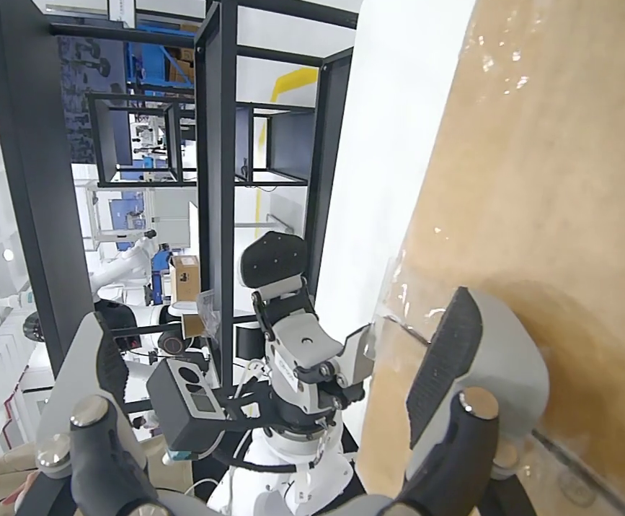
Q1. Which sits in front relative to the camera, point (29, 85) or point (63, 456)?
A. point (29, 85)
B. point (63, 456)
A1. B.

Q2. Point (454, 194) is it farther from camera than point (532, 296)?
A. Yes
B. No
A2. A.

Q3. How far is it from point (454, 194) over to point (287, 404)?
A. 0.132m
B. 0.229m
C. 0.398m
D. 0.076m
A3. B.

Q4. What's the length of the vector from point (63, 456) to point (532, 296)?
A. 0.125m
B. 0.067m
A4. A.

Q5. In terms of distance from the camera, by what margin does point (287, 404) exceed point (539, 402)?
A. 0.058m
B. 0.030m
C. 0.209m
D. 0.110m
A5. C.

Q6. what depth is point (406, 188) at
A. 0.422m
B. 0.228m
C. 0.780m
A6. A.

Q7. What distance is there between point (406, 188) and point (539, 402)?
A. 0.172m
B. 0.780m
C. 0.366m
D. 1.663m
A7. C.

